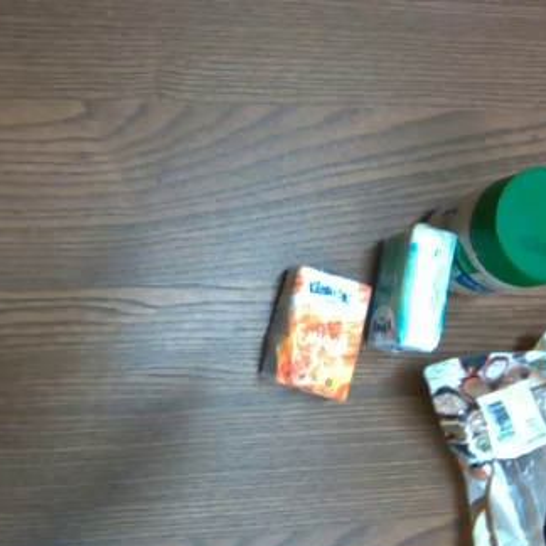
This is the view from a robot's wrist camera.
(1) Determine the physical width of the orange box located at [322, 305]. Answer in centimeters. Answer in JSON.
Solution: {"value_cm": 5.5}
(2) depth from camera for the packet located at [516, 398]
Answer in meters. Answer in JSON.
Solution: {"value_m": 0.347}
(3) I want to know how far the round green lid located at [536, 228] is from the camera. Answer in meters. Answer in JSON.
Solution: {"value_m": 0.301}
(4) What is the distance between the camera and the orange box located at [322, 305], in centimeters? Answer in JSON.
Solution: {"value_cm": 33.7}
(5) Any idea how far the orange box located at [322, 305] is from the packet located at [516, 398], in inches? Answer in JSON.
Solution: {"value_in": 5.5}
